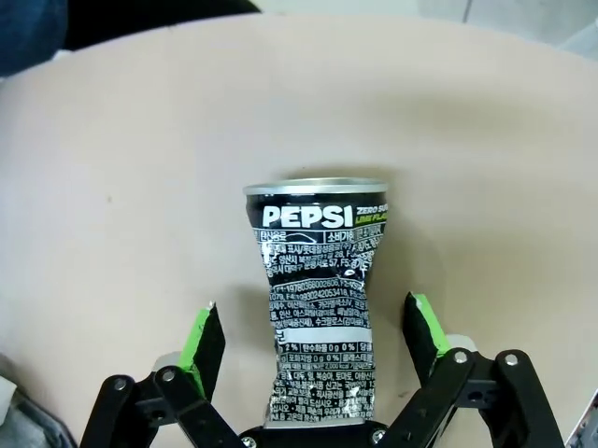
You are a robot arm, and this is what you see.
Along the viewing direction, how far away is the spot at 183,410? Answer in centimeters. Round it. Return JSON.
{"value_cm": 8}

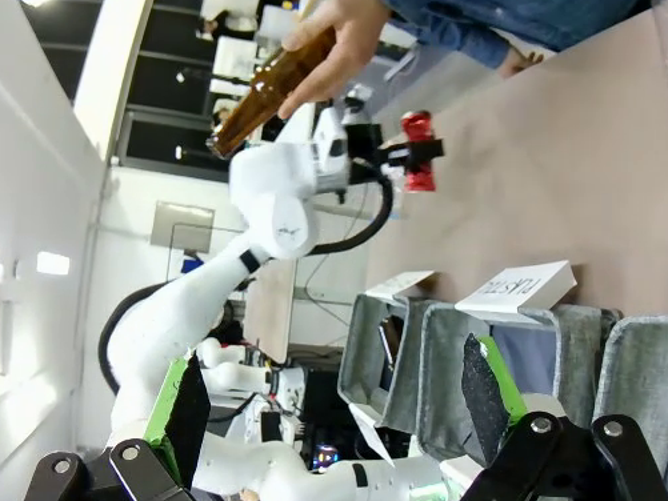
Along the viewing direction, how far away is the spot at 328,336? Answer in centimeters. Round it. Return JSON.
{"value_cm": 306}

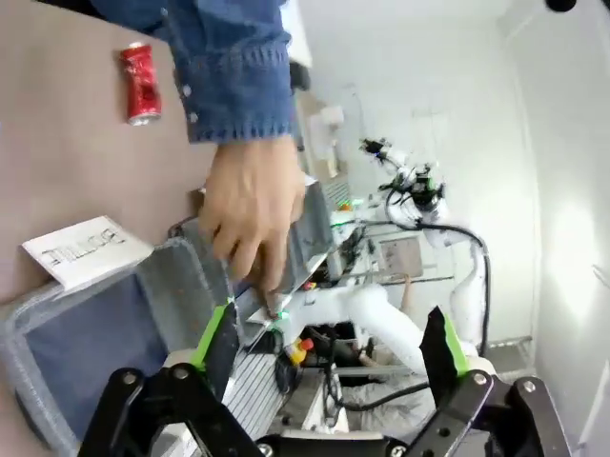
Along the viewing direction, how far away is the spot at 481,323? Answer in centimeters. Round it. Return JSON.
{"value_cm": 96}

